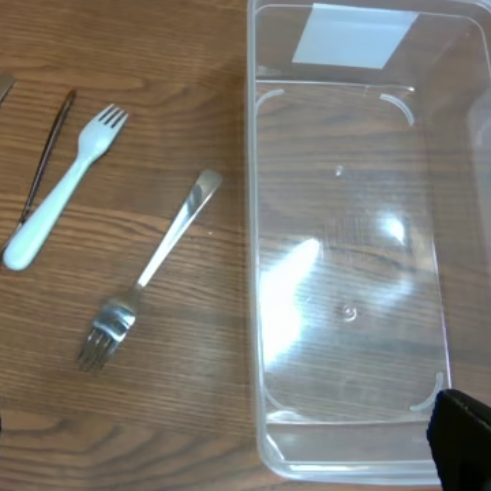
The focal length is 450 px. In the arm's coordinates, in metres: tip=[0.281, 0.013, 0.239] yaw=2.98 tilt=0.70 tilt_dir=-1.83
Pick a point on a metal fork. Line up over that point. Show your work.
Metal fork: pixel (113, 321)
Where the gripper would land: (185, 369)
Gap right in the image: about -0.054 m
Gap up in the image: about 0.035 m
Image right, in the arm's axes = (cos(yaw), sin(yaw)) = (cos(2.98), sin(2.98)) = (-0.987, 0.161)
Image up, in the arm's axes = (-sin(yaw), cos(yaw)) = (-0.161, -0.987)
Move = gap right * image right + gap up * image up = -0.054 * (-0.987, 0.161) + 0.035 * (-0.161, -0.987) = (0.048, -0.043) m
Target = tip + move = (0.281, 0.013) + (0.048, -0.043) = (0.329, -0.030) m
Length of the move = sqrt(0.048^2 + (-0.043)^2) = 0.064 m
Lined up before moving (within 0.02 m)? 0.064 >= 0.02, so no
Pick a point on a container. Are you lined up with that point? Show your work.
Container: pixel (401, 280)
Where the gripper would land: (185, 369)
Gap right in the image: about 0.176 m
Gap up in the image: about 0.073 m
Image right, in the arm's axes = (cos(yaw), sin(yaw)) = (cos(2.98), sin(2.98)) = (-0.987, 0.161)
Image up, in the arm's axes = (-sin(yaw), cos(yaw)) = (-0.161, -0.987)
Move = gap right * image right + gap up * image up = 0.176 * (-0.987, 0.161) + 0.073 * (-0.161, -0.987) = (-0.185, -0.044) m
Target = tip + move = (0.281, 0.013) + (-0.185, -0.044) = (0.096, -0.031) m
Length of the move = sqrt((-0.185)^2 + (-0.044)^2) = 0.190 m
Lined up (within 0.02 m)? 0.190 >= 0.02, so no
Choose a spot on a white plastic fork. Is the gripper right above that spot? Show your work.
White plastic fork: pixel (101, 130)
Where the gripper would land: (185, 369)
Gap right in the image: about -0.075 m
Gap up in the image: about 0.190 m
Image right, in the arm's axes = (cos(yaw), sin(yaw)) = (cos(2.98), sin(2.98)) = (-0.987, 0.161)
Image up, in the arm's axes = (-sin(yaw), cos(yaw)) = (-0.161, -0.987)
Move = gap right * image right + gap up * image up = -0.075 * (-0.987, 0.161) + 0.190 * (-0.161, -0.987) = (0.043, -0.200) m
Target = tip + move = (0.281, 0.013) + (0.043, -0.200) = (0.324, -0.187) m
Length of the move = sqrt(0.043^2 + (-0.200)^2) = 0.205 m
Lined up (within 0.02 m)? 0.205 >= 0.02, so no
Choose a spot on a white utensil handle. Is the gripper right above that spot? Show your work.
White utensil handle: pixel (29, 237)
Where the gripper would land: (185, 369)
Gap right in the image: about -0.123 m
Gap up in the image: about 0.096 m
Image right, in the arm's axes = (cos(yaw), sin(yaw)) = (cos(2.98), sin(2.98)) = (-0.987, 0.161)
Image up, in the arm's axes = (-sin(yaw), cos(yaw)) = (-0.161, -0.987)
Move = gap right * image right + gap up * image up = -0.123 * (-0.987, 0.161) + 0.096 * (-0.161, -0.987) = (0.106, -0.115) m
Target = tip + move = (0.281, 0.013) + (0.106, -0.115) = (0.387, -0.102) m
Length of the move = sqrt(0.106^2 + (-0.115)^2) = 0.156 m
Lined up (within 0.02 m)? 0.156 >= 0.02, so no
